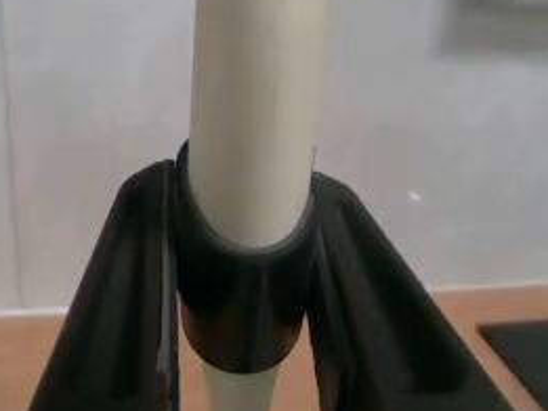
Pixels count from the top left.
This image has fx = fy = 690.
Taking 50 centimeters as the threshold, is the surface at [454, 271] beyond it from the camera?
A: No B: Yes
Answer: B: Yes
The surface at [364, 3] and the surface at [425, 204]: which of them is farther from the lens?
A: the surface at [425, 204] B: the surface at [364, 3]
Answer: A: the surface at [425, 204]
Depth reading at the surface at [7, 246]?
A: 704 centimeters B: 146 centimeters C: 321 centimeters D: 67 centimeters
Answer: D: 67 centimeters
Depth reading at the surface at [15, 382]?
A: 271 centimeters B: 583 centimeters C: 126 centimeters D: 58 centimeters
Answer: D: 58 centimeters
Which of the surface at [427, 200] and the surface at [351, 36] is the camera farther from?
A: the surface at [351, 36] B: the surface at [427, 200]
Answer: B: the surface at [427, 200]
Tell me the distance between the surface at [351, 36] and the surface at [7, 246].
A: 40 centimeters B: 149 centimeters C: 77 centimeters
Answer: A: 40 centimeters
how far apart the surface at [427, 200] and the surface at [454, 271]
A: 12 centimeters B: 7 centimeters
Answer: A: 12 centimeters
